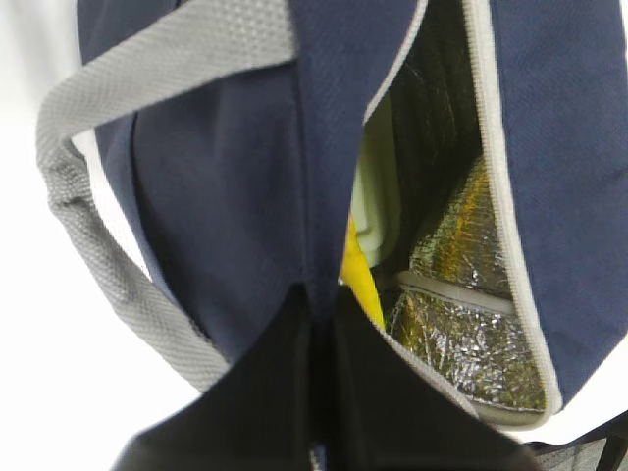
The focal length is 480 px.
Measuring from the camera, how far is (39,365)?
0.284 m

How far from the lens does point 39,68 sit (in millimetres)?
264

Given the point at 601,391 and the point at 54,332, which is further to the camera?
the point at 601,391

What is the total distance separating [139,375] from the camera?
305mm

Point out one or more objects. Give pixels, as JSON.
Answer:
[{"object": "grey strap handle", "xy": [108, 246]}, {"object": "lunch box", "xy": [377, 187]}]

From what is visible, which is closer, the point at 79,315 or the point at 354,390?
the point at 354,390

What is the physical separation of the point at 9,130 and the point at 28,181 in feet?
0.092

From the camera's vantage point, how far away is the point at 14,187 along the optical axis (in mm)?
267

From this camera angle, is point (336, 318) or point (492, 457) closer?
point (492, 457)

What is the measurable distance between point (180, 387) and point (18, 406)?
91 millimetres

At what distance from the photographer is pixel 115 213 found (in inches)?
10.85

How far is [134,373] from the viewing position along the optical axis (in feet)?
0.996

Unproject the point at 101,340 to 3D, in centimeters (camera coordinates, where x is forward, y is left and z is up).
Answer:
(29.4, 12.8, -7.4)

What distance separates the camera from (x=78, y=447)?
29.7cm

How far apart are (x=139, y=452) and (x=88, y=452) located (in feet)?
0.976

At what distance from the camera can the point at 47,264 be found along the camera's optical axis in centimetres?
27.9

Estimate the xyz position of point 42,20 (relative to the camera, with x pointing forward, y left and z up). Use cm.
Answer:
(26.1, 14.6, 10.7)
